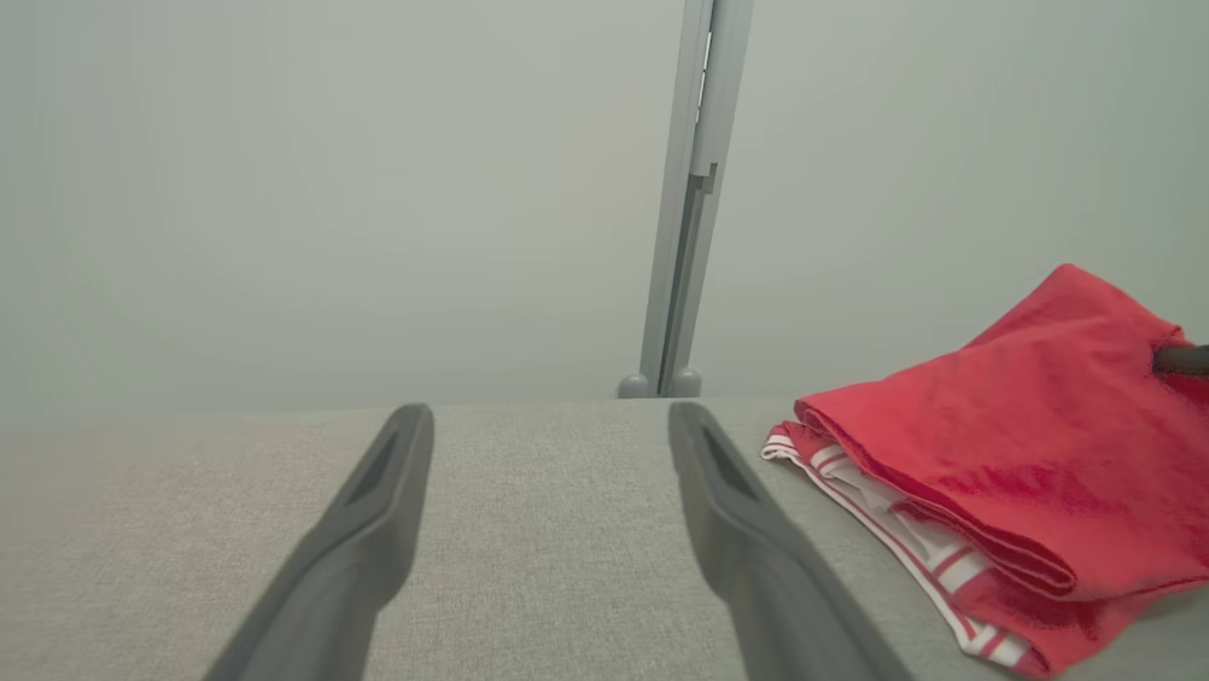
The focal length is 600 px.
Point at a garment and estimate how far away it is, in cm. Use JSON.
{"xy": [1110, 471], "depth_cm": 26.6}
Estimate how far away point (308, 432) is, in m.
0.39
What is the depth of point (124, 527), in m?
0.29
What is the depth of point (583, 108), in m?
0.60
